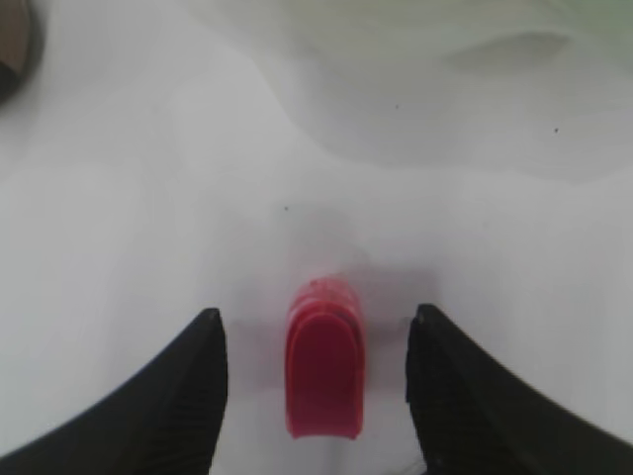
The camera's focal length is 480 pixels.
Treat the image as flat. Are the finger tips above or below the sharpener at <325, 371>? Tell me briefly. In the image, the finger tips are above the sharpener at <325, 371>.
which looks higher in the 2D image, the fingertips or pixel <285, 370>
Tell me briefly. The fingertips are higher in the 2D image.
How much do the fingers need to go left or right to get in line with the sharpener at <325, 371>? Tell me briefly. I'd say 3 mm to the right.
